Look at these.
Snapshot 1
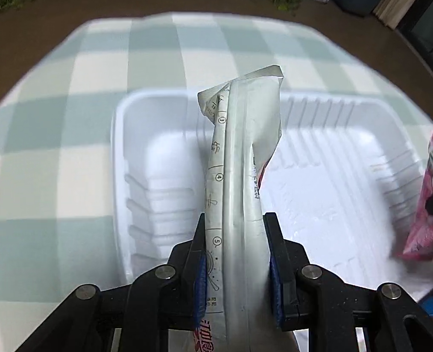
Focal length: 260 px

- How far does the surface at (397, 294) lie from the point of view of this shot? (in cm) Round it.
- approximately 6 centimetres
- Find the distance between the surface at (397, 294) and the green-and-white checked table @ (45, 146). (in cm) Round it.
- approximately 22 centimetres
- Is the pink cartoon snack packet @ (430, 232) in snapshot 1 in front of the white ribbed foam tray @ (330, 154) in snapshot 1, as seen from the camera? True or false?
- true
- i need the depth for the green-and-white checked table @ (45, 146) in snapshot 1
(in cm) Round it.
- approximately 17 centimetres
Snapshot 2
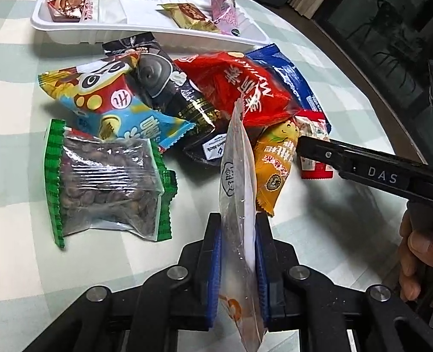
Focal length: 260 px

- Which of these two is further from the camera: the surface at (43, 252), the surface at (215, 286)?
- the surface at (43, 252)
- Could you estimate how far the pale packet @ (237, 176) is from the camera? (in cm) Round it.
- approximately 11 centimetres
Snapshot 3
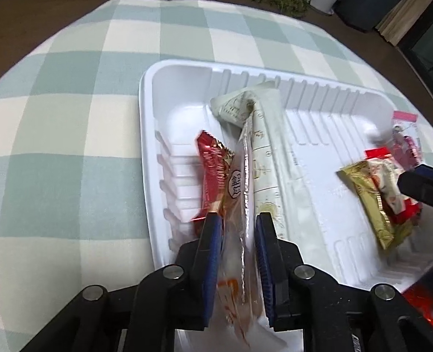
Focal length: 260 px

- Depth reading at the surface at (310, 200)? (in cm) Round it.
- approximately 15 centimetres
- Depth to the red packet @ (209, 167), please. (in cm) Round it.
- approximately 16 centimetres
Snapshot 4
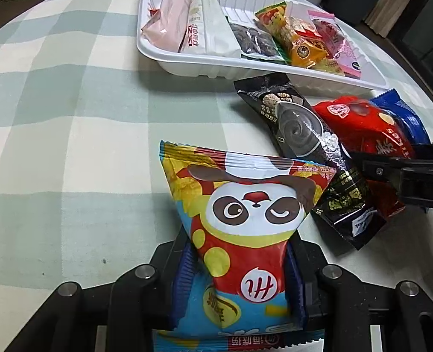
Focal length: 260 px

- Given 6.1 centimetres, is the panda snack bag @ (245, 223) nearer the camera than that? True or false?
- false
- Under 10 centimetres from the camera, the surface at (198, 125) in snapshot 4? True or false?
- false
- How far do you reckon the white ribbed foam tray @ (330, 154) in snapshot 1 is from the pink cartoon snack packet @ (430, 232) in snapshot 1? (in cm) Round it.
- approximately 12 centimetres
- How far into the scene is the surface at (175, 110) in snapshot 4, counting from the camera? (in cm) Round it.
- approximately 19 centimetres
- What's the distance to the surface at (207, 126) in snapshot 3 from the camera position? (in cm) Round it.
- approximately 20 centimetres
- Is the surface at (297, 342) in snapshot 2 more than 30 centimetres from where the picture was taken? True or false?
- false
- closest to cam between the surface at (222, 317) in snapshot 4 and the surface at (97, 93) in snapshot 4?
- the surface at (222, 317) in snapshot 4
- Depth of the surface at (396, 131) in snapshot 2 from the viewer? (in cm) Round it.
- approximately 168 centimetres
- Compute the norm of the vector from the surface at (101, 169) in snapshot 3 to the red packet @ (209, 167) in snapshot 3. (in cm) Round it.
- approximately 7 centimetres
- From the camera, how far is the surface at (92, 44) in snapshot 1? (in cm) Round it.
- approximately 23 centimetres
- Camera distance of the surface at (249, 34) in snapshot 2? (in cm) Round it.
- approximately 31 centimetres
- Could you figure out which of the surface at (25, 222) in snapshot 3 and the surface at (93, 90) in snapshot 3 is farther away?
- the surface at (93, 90) in snapshot 3
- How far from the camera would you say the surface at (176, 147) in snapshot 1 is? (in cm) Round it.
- approximately 19 centimetres
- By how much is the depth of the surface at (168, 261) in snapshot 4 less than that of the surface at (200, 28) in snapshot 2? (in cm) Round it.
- 19 centimetres
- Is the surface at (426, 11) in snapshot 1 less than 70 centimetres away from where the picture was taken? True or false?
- false
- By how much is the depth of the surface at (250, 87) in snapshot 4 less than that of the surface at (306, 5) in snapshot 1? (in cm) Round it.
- 120 centimetres
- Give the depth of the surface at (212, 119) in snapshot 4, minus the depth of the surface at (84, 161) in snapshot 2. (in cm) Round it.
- 7 centimetres
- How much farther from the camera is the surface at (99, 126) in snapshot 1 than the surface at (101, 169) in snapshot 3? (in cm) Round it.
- 3 centimetres
